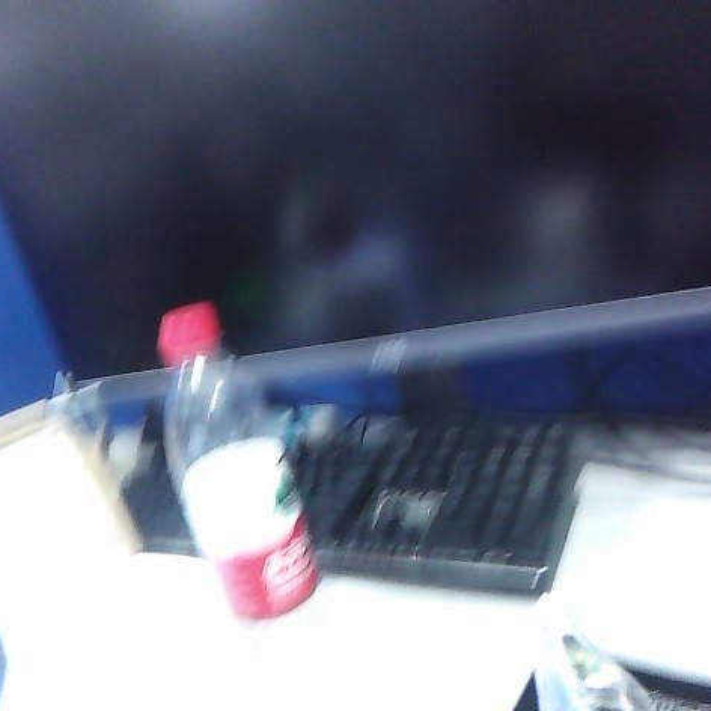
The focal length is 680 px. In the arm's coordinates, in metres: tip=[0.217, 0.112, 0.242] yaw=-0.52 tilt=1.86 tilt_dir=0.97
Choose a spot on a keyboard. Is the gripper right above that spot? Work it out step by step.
Keyboard: pixel (443, 499)
Where the gripper would land: below the image
Gap right in the image ≈ 0.040 m
Gap up in the image ≈ 0.357 m
Image right, in the arm's axes = (cos(yaw), sin(yaw)) = (cos(-0.52), sin(-0.52)) = (0.868, -0.497)
Image up, in the arm's axes = (-sin(yaw), cos(yaw)) = (0.497, 0.868)
Move = gap right × image right + gap up × image up = 0.040 × (0.868, -0.497) + 0.357 × (0.497, 0.868) = (0.212, 0.290) m
Goal = tip + move = (0.217, 0.112) + (0.212, 0.290) = (0.429, 0.402) m
Distance to move = √(0.212² + 0.290²) = 0.359 m
Lined up (within 0.02 m)? 0.359 ≥ 0.02, so no
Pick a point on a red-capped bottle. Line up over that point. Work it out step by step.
Red-capped bottle: pixel (235, 482)
Where the gripper would land: below the image
Gap right in the image ≈ -0.076 m
Gap up in the image ≈ 0.277 m
Image right, in the arm's axes = (cos(yaw), sin(yaw)) = (cos(-0.52), sin(-0.52)) = (0.868, -0.497)
Image up, in the arm's axes = (-sin(yaw), cos(yaw)) = (0.497, 0.868)
Move = gap right × image right + gap up × image up = -0.076 × (0.868, -0.497) + 0.277 × (0.497, 0.868) = (0.072, 0.278) m
Goal = tip + move = (0.217, 0.112) + (0.072, 0.278) = (0.289, 0.390) m
Distance to move = √(0.072² + 0.278²) = 0.287 m
Lined up to begin with (within 0.02 m)? 0.287 ≥ 0.02, so no
